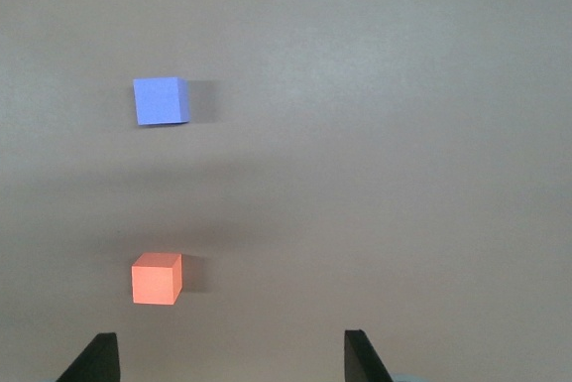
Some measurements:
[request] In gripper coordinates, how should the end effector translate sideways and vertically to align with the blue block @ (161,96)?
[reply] left: 11.4 cm, up: 15.3 cm
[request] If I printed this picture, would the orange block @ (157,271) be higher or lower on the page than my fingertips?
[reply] higher
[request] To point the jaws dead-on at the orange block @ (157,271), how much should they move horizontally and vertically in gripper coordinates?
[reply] left: 13.3 cm, down: 9.5 cm
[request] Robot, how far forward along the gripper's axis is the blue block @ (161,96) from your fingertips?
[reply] 36.7 cm
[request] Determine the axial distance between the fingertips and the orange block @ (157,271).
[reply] 39.6 cm
